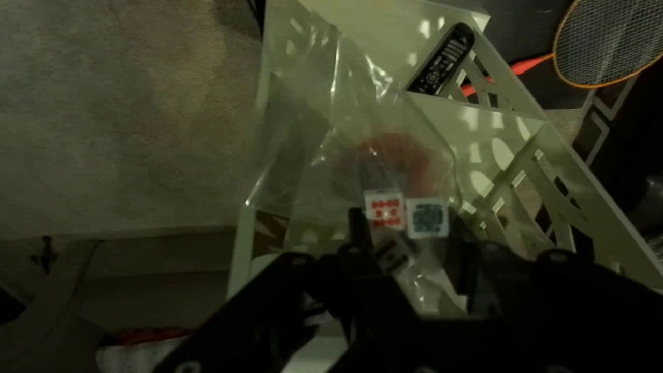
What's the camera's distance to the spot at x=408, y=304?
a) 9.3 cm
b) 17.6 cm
a
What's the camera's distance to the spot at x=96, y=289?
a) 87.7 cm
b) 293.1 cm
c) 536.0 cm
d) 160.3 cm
d
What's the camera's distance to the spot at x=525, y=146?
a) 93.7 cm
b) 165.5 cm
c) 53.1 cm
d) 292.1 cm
c
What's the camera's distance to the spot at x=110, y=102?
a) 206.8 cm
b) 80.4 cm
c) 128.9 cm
c
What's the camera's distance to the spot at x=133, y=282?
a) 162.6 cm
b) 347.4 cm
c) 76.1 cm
a
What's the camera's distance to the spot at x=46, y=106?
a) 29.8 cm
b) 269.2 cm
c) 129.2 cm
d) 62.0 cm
c
